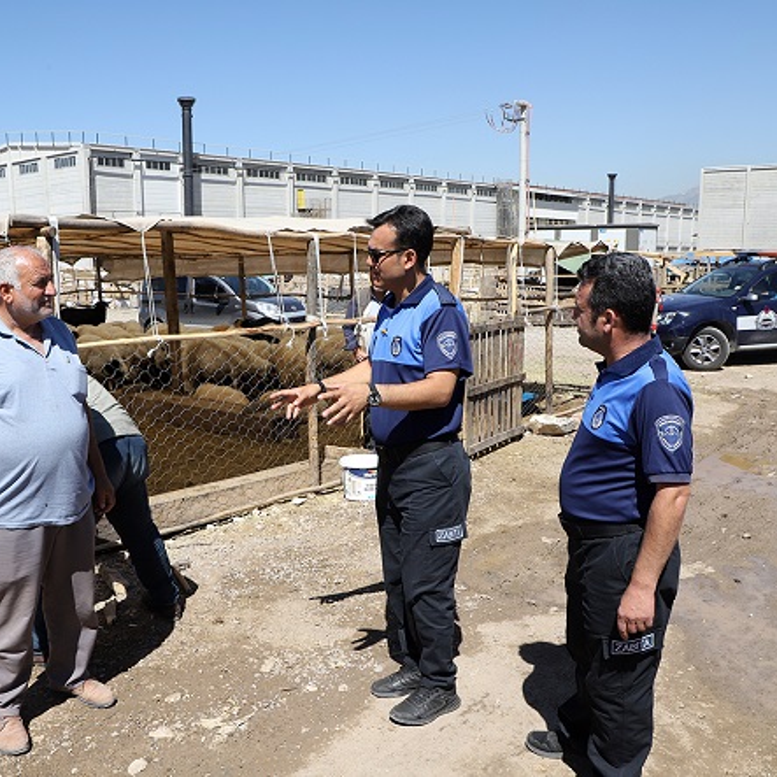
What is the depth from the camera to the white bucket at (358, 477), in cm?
589.8
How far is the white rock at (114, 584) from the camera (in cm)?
442.4
